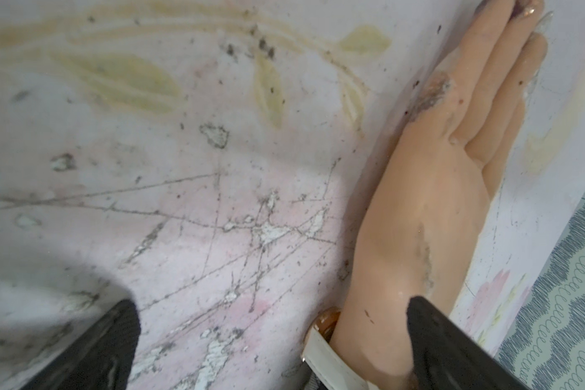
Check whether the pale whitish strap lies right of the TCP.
Yes.
